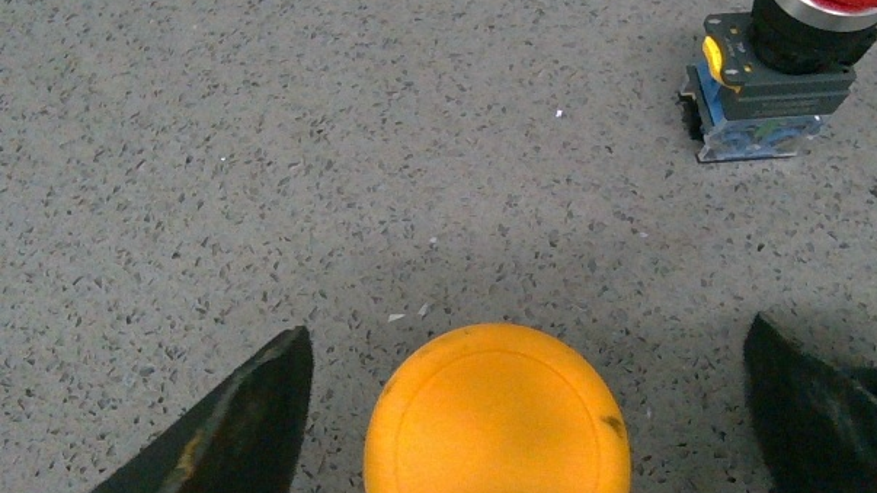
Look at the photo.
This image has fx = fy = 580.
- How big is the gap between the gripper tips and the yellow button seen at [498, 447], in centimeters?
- 2.5 centimeters
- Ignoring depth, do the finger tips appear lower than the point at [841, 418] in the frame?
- no
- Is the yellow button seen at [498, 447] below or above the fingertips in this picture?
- below
